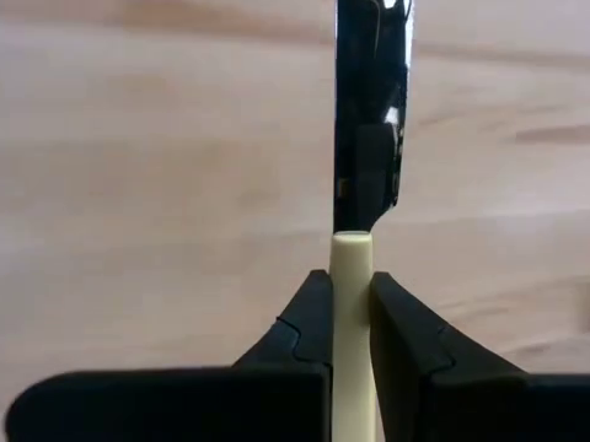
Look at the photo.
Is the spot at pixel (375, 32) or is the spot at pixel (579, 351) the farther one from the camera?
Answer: The spot at pixel (579, 351)
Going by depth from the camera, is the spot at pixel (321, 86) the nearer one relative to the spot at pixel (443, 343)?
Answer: No
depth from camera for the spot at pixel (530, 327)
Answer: 24.7 cm
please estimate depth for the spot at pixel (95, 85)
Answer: 16.6 cm
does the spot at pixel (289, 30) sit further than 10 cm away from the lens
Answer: Yes
